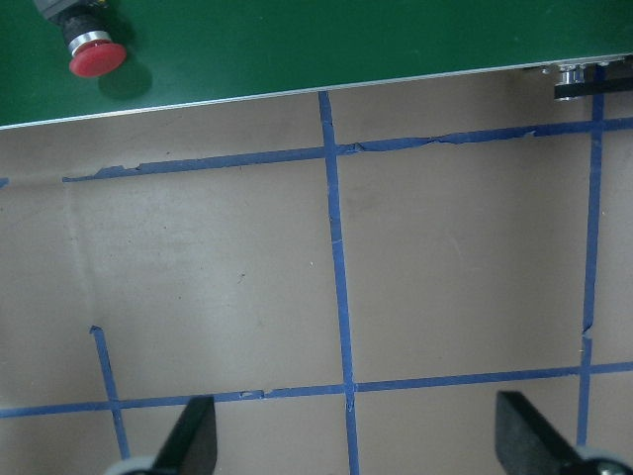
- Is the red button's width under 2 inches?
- yes
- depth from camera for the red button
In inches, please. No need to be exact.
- 13 inches
